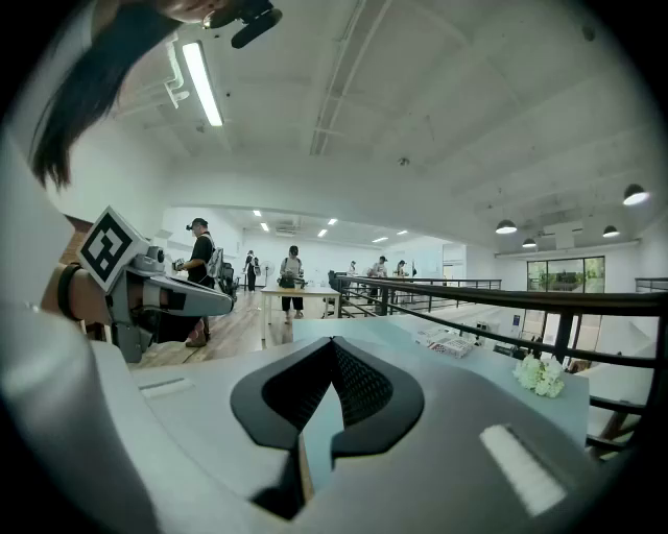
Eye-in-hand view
Operator: Is it the point at (280, 163) or the spot at (291, 292) that's farther from the camera?
Robot: point at (280, 163)
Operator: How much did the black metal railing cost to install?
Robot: The photo can't show what the railing cost.
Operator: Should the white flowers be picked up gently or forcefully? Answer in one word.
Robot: Gently
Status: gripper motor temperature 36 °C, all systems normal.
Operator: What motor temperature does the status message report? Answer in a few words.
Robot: 36 °C
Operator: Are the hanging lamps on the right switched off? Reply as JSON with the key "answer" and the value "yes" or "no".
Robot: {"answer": "no"}
